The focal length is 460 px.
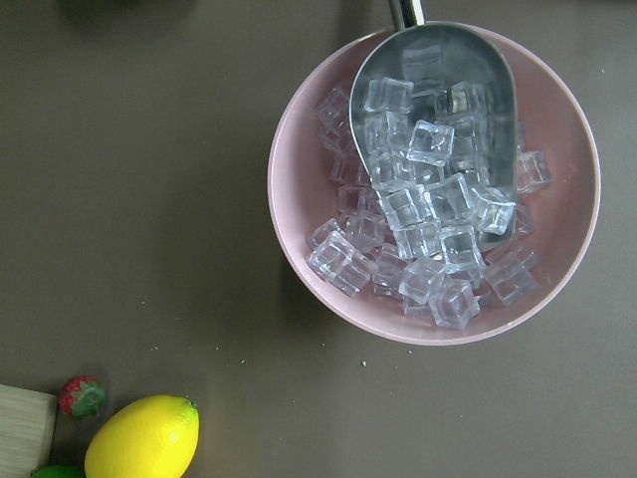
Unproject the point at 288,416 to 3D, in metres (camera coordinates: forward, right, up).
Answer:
(0.371, -0.025, -0.144)

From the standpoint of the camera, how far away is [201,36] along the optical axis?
0.404m

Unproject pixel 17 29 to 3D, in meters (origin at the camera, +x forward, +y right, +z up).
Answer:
(0.419, -0.277, 0.191)

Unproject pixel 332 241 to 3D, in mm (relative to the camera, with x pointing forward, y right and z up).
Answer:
(310, 9, -3)

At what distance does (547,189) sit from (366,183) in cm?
12.6

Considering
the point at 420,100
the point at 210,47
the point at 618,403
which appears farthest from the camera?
the point at 210,47

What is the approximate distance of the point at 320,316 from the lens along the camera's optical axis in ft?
1.232

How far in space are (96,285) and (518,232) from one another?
341 mm

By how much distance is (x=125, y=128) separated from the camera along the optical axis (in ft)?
1.319

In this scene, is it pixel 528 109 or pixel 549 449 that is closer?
pixel 528 109

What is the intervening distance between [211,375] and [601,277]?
0.322m

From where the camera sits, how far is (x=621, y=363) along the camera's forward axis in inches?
13.96

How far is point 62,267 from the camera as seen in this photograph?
1.300 ft

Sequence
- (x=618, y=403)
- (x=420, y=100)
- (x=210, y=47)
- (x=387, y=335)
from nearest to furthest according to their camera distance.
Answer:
(x=387, y=335) < (x=420, y=100) < (x=618, y=403) < (x=210, y=47)

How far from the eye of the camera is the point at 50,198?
15.84 inches

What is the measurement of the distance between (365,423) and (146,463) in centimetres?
16.3

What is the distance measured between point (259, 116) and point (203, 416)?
0.835 ft

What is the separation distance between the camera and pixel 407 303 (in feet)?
1.029

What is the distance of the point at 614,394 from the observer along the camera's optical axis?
35.3cm

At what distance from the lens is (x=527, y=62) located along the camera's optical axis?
0.285 meters

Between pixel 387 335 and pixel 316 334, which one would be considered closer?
pixel 387 335

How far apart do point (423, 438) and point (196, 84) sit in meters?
0.349

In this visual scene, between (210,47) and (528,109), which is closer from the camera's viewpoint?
(528,109)
